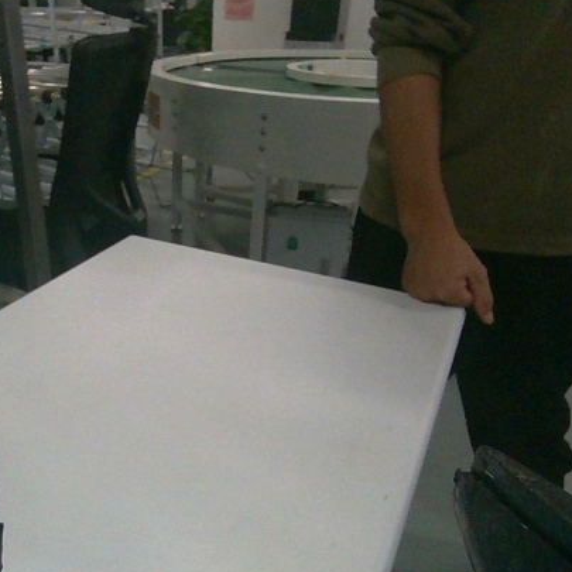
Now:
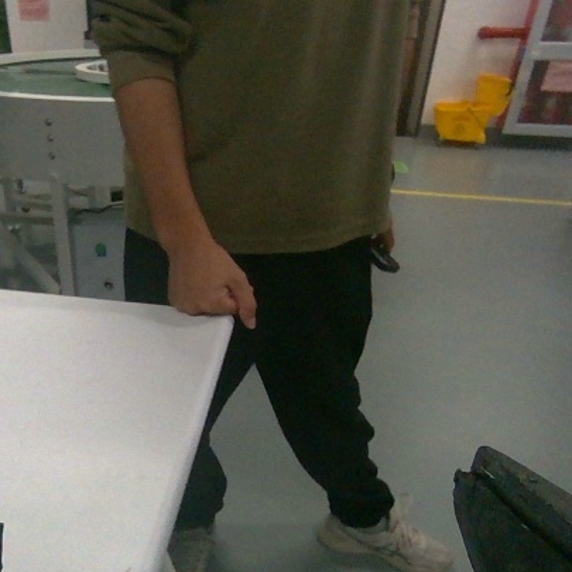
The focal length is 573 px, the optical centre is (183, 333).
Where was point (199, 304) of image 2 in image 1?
[435, 292]
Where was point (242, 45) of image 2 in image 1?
[522, 46]
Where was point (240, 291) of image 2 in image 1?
[478, 285]
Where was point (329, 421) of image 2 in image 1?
[526, 438]
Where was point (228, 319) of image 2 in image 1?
[461, 311]
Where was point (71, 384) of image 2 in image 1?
[314, 344]
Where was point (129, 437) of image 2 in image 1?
[373, 395]
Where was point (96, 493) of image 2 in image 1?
[349, 434]
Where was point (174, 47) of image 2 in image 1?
[452, 46]
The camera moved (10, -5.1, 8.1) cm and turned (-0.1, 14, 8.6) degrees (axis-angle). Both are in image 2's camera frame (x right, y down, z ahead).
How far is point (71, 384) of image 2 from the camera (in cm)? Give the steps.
Same point in image 1: (314, 344)
Lens distortion: small
Corrected for the turn = (314, 344) rotated by (0.1, -14, -8.6) degrees = (172, 334)
Disparity in x = 172 - 71 = 101 px
Pixels from centre = 172 - 183 = -11 px
Depth = (focal length * move right - pixels from centre * move ahead) / disparity = (573 * 10 - (-11) * 8.1) / 101 = (5730 - (-89.1)) / 101 = 5819.1 / 101 = 57.6 cm
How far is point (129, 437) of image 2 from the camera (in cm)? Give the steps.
Same point in image 1: (373, 395)
Lens distortion: small
Corrected for the turn = (373, 395) rotated by (0.1, -14, -8.6) degrees = (234, 373)
Disparity in x = 234 - 129 = 105 px
Pixels from centre = 234 - 183 = 51 px
Depth = (focal length * move right - pixels from centre * move ahead) / disparity = (573 * 10 - 51 * 8.1) / 105 = (5730 - 413.1) / 105 = 5316.9 / 105 = 50.6 cm
